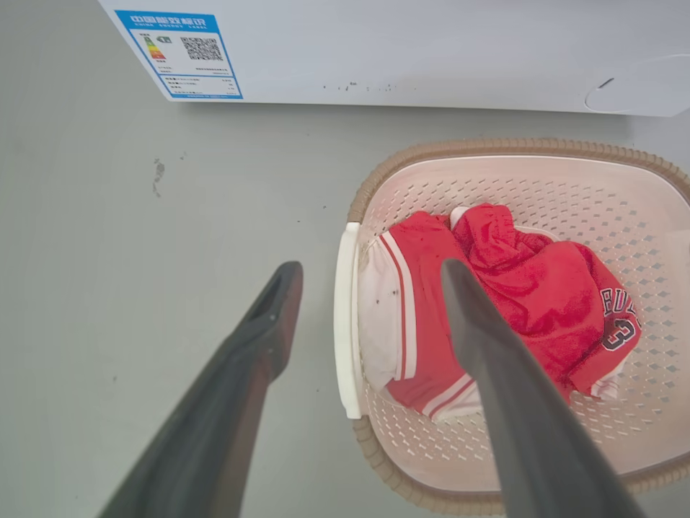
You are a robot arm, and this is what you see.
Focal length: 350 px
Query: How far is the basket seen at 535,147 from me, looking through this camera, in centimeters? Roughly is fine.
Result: 25 centimeters.
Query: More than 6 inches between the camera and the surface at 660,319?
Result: Yep.
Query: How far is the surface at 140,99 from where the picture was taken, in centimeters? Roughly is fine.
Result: 42 centimeters.
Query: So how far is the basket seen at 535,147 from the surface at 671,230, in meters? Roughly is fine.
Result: 0.16 meters.
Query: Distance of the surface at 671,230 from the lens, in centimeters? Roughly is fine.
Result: 28 centimeters.
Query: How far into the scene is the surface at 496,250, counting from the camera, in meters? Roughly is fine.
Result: 0.32 meters.
